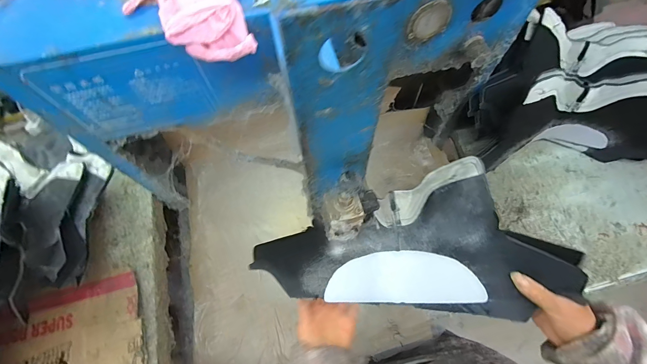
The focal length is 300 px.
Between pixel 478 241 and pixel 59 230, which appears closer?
pixel 478 241

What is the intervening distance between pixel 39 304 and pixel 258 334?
0.395 m

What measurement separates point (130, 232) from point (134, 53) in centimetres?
40.3

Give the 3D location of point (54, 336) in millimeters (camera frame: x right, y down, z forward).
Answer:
(-469, 269, 518)

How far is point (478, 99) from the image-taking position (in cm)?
54.9

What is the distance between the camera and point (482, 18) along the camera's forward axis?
1.361ft

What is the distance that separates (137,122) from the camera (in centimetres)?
41.8

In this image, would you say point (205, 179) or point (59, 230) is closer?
point (59, 230)

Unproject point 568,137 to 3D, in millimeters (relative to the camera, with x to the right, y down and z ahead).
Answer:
(522, -96, 632)

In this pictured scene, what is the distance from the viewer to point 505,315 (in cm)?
36.7

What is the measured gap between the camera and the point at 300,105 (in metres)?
0.182

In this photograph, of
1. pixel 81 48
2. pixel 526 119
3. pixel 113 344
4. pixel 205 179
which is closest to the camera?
pixel 81 48

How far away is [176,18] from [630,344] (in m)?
0.583

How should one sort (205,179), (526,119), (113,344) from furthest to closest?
(205,179) > (526,119) > (113,344)

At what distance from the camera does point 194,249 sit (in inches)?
26.45

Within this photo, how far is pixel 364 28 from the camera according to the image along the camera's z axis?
0.142 m

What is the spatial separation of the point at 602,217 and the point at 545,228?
0.121 meters

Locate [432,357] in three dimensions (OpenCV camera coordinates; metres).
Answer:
(0.178, 0.286, 0.483)

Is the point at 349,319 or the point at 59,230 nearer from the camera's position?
the point at 349,319

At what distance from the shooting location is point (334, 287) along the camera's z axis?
444mm

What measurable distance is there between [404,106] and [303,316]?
0.477 meters

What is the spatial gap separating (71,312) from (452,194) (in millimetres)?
688

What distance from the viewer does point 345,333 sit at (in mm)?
434
